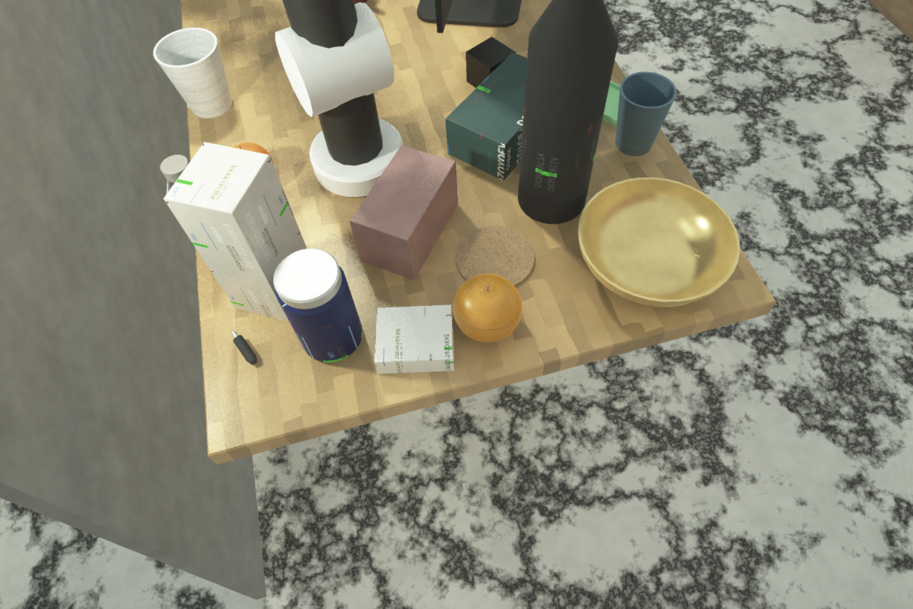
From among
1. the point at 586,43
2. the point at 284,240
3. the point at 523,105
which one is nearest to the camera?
the point at 586,43

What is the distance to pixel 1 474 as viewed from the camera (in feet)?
1.792

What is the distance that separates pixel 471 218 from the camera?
0.792 metres

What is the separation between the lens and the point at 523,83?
0.832 metres

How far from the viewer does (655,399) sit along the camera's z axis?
1.392m

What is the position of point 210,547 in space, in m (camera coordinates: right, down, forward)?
(-0.394, 0.389, 0.983)

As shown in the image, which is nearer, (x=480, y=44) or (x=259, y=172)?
(x=259, y=172)

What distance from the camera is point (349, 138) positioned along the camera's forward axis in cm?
76.3

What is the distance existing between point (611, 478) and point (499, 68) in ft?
2.861

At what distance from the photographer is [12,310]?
62.4cm

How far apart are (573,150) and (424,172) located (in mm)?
176

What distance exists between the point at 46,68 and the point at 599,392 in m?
1.176

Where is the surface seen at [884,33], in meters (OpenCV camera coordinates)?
(1.429, -0.903, 2.051)

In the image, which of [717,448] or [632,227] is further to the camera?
[717,448]

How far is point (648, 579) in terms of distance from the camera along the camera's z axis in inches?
47.06

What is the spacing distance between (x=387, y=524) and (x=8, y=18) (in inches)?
41.00

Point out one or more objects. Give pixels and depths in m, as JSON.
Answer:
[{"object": "plug", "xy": [244, 348], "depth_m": 0.690}]

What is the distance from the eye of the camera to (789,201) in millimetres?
1685
